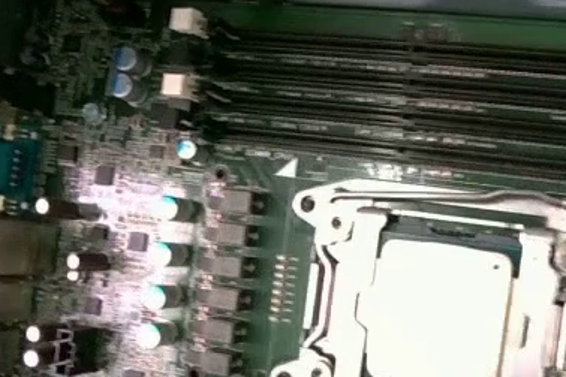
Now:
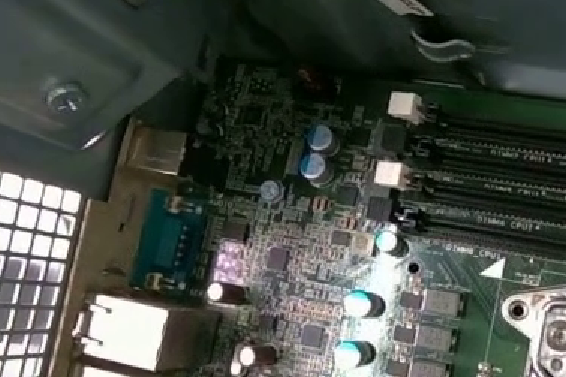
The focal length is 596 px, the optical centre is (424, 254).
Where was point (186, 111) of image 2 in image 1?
[11, 42]
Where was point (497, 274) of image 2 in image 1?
[291, 173]
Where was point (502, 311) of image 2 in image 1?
[295, 207]
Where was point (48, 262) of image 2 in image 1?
out of view
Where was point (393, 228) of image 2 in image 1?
[195, 137]
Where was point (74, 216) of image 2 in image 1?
out of view
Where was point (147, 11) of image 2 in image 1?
out of view
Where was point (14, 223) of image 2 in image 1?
out of view
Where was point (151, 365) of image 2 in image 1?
out of view
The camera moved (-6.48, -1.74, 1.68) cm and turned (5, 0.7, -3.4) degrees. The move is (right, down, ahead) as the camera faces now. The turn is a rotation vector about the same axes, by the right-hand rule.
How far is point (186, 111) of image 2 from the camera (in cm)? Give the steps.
In image 1: (11, 42)
Lens distortion: too large to triangulate
Depth ≈ 18.9 cm
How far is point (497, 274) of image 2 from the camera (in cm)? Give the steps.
In image 1: (291, 173)
Lens distortion: small
Without the rotation = (291, 173) rotated by (-5, -0.7, 3.4) degrees = (288, 217)
Disparity in x = 288 − 497 = -209 px
Pixels from centre = 288 − 424 = -136 px
Depth = (focal length × move right − pixels from centre × move ahead) / disparity = (596 × (-6.48) − (-136) × 1.68) / (-209) = (-3862.08 − (-228.48)) / (-209) = -3633.6 / (-209) = 17.4 cm
